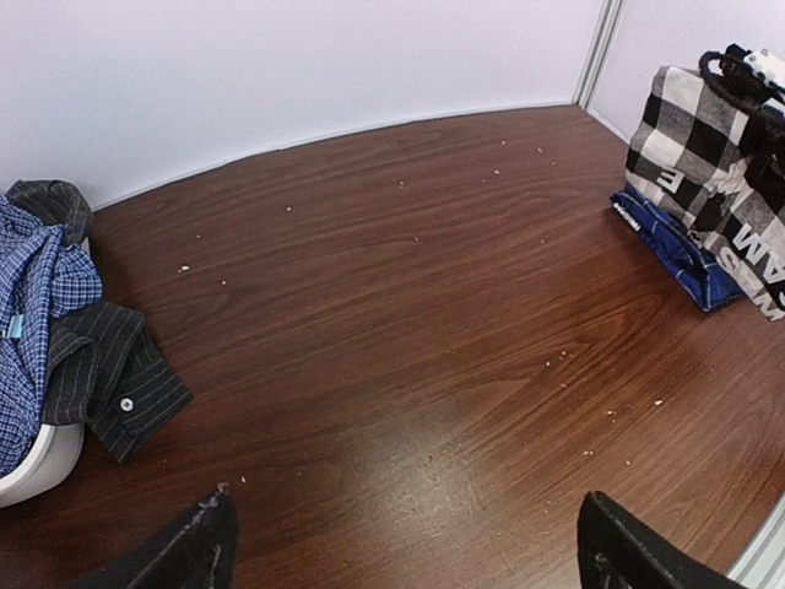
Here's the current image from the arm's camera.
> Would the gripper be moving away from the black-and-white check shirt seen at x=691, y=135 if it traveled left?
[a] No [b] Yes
[b]
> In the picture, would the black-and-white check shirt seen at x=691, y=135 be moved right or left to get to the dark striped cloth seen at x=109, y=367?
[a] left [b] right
[a]
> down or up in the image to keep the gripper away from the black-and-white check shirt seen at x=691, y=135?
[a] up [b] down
[b]
